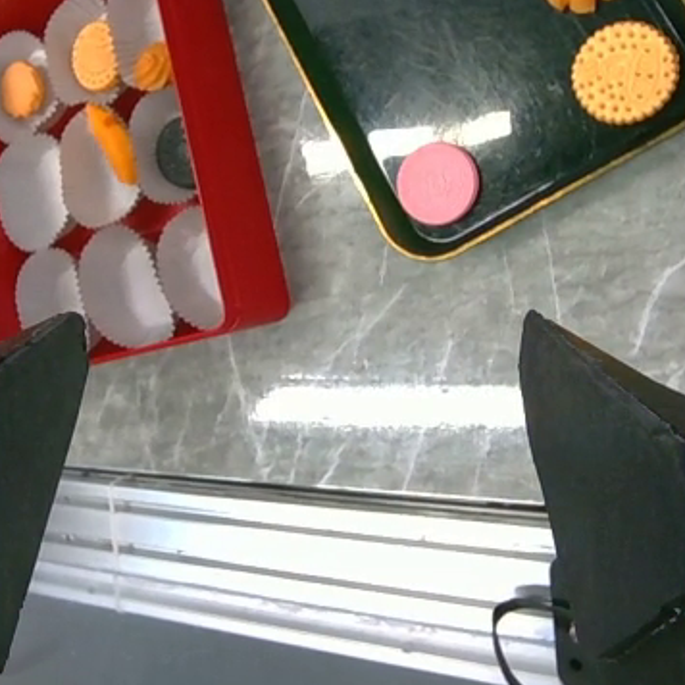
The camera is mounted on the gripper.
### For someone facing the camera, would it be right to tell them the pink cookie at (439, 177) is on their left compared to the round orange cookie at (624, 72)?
no

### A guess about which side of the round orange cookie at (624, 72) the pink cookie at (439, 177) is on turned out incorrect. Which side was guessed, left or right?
right

